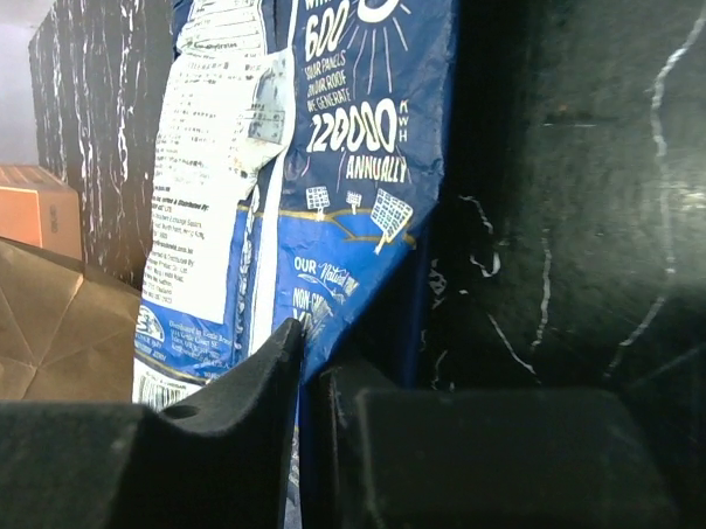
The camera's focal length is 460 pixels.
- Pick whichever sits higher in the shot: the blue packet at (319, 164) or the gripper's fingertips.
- The blue packet at (319, 164).
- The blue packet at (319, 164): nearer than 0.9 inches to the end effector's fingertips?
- No.
